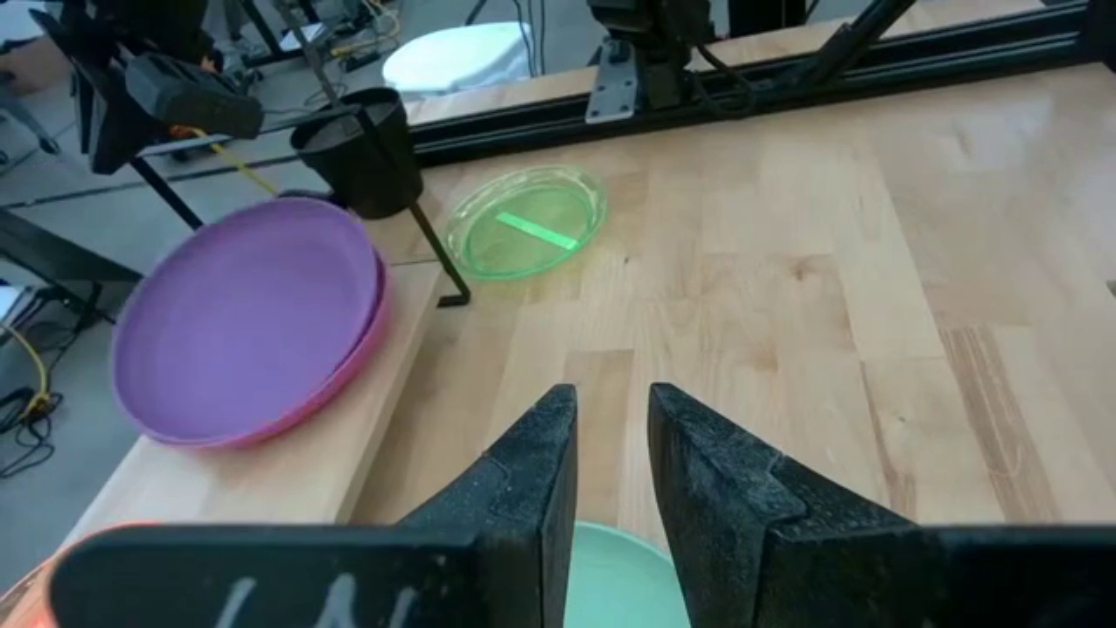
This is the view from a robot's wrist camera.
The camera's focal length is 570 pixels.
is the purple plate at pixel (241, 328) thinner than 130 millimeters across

no

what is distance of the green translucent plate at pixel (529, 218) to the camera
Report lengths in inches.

20.8

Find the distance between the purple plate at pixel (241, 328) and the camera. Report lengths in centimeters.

41.6

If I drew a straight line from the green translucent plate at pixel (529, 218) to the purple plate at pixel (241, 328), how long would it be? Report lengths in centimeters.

25.6

